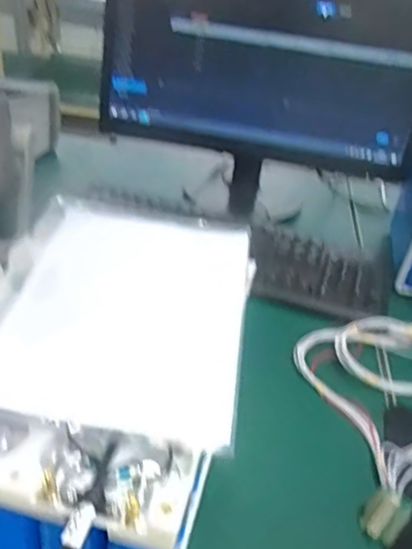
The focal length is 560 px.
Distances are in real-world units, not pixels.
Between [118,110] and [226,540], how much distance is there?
583 mm

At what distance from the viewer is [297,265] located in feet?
2.283

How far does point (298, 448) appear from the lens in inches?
19.45

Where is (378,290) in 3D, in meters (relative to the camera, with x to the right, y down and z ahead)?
(0.202, 0.019, 0.665)

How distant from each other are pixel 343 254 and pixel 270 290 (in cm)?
13.1

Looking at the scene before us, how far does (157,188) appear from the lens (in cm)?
89.4

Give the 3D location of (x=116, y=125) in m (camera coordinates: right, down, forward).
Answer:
(-0.128, -0.212, 0.804)

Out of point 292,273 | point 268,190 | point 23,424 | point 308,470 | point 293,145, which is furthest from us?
point 268,190

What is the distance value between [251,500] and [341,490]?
3.09 inches

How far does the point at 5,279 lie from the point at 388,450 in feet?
1.150

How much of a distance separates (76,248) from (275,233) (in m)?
0.372

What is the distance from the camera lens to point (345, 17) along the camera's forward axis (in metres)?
0.702

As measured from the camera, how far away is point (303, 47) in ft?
2.376

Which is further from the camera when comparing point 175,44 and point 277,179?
point 277,179

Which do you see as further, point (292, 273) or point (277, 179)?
point (277, 179)

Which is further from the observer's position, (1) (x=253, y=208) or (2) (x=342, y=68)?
(1) (x=253, y=208)

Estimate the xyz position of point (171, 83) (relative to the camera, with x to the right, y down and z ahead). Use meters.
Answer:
(-0.047, -0.259, 0.768)

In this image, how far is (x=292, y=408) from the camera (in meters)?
0.523

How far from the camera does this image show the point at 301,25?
71.1 cm

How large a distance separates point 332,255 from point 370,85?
22.4 cm

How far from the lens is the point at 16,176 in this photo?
2.082ft

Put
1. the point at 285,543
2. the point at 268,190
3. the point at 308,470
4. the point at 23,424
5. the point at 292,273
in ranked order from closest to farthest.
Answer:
the point at 23,424, the point at 285,543, the point at 308,470, the point at 292,273, the point at 268,190

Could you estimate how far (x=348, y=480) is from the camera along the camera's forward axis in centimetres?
47.8
